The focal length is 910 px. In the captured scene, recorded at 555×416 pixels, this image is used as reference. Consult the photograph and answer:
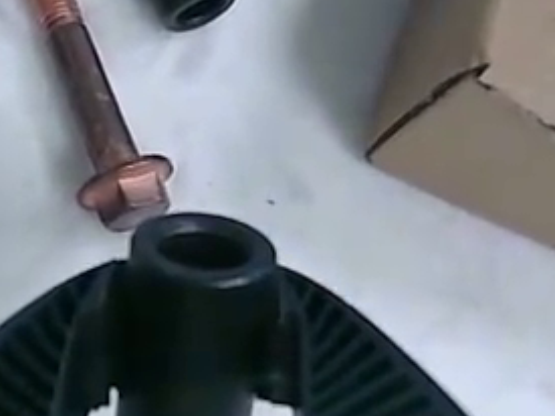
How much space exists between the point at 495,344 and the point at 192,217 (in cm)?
10.1

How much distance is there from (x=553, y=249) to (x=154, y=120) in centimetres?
10.0

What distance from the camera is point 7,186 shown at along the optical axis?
0.188 m

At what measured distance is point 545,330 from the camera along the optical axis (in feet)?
0.706

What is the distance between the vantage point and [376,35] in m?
0.227

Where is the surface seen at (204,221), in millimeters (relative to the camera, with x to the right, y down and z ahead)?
(-11, 2, 135)

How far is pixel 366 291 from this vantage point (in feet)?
0.672

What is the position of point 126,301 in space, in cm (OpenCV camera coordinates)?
(-2.1, 1.3, 12.5)

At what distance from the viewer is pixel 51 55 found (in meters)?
0.200

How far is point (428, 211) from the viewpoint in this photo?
21.6 centimetres

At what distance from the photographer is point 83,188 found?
18.2 cm

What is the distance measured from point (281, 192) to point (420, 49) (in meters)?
0.045

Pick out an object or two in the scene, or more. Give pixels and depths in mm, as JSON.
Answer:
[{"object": "black sleeve", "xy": [180, 410], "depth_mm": 126}, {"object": "cardboard box", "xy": [539, 180], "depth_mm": 192}]

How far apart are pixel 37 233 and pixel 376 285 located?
0.075 m

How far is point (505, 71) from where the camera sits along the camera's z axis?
233 mm

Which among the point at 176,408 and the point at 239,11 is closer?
the point at 176,408

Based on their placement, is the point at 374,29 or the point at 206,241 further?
the point at 374,29

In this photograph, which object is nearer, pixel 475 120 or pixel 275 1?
pixel 475 120
